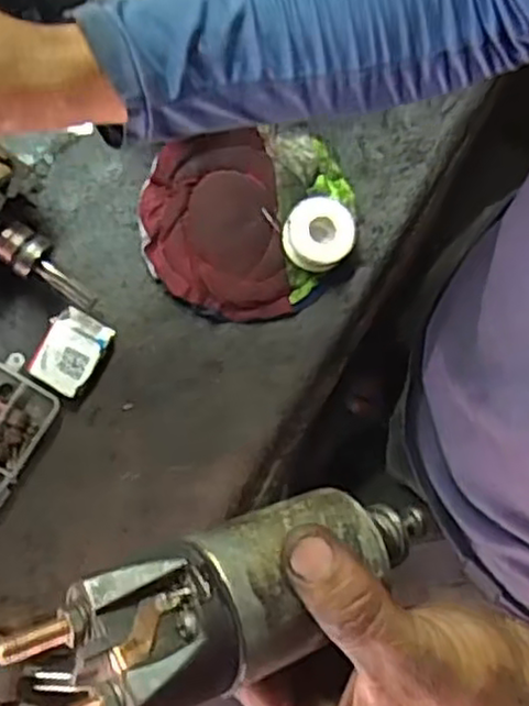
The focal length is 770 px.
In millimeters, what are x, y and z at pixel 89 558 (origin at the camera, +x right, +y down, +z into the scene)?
(-139, 163, 614)

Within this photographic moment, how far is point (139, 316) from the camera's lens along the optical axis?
0.628 m

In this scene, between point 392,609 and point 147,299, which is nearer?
point 392,609

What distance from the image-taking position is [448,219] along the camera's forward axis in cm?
90.9

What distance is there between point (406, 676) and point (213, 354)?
1.312 feet

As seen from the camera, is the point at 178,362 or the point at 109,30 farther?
the point at 178,362

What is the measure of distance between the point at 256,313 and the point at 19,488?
0.232 m

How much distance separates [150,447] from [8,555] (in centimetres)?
13.6

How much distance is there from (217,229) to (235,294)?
56mm

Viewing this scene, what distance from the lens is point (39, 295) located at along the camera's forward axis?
613 mm

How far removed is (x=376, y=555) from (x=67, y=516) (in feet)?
1.255

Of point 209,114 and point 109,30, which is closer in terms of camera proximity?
point 109,30

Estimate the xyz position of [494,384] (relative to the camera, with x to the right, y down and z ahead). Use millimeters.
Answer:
(132, 18, 446)

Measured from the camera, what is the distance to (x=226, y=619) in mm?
248

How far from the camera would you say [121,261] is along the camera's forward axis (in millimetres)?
634

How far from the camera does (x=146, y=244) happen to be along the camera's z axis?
62.2cm

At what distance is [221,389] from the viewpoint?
0.630 metres

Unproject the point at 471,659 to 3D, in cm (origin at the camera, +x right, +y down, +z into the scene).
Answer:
(7.2, 10.7, 27.0)

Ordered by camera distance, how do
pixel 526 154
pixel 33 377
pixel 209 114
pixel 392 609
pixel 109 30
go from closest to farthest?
pixel 392 609, pixel 109 30, pixel 209 114, pixel 33 377, pixel 526 154

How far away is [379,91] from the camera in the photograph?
1.278ft

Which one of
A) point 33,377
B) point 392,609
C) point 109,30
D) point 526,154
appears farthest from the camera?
point 526,154

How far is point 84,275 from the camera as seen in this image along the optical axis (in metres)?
0.627

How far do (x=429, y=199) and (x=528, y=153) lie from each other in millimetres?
298
